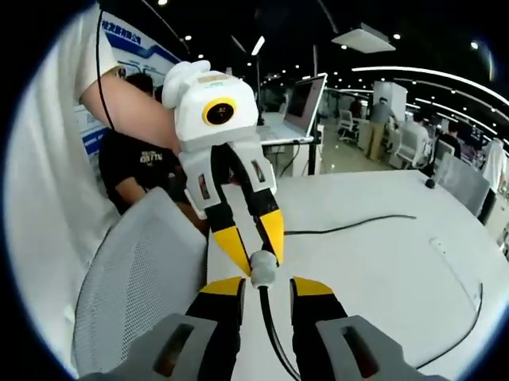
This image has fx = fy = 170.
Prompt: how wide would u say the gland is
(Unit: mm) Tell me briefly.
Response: Best guess: 21 mm.

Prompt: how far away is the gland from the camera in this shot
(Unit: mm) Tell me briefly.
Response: Approximately 122 mm.

